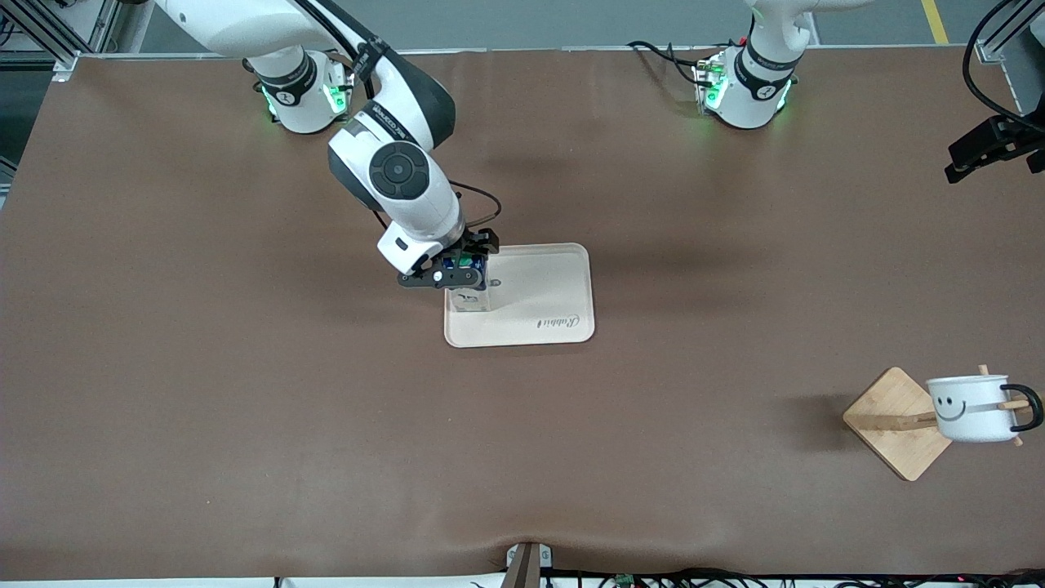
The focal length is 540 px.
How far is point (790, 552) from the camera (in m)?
0.95
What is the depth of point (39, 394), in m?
1.07
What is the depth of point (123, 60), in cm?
137.5
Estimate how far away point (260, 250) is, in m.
1.18
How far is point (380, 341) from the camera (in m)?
1.10
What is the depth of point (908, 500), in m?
0.97
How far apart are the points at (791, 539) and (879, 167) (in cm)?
84.0
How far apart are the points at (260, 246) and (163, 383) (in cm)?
33.5
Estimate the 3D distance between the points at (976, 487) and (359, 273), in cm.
125.6
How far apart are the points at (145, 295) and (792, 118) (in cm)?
150.1
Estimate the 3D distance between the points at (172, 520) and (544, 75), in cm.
122.7
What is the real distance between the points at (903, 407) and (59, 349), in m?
1.68
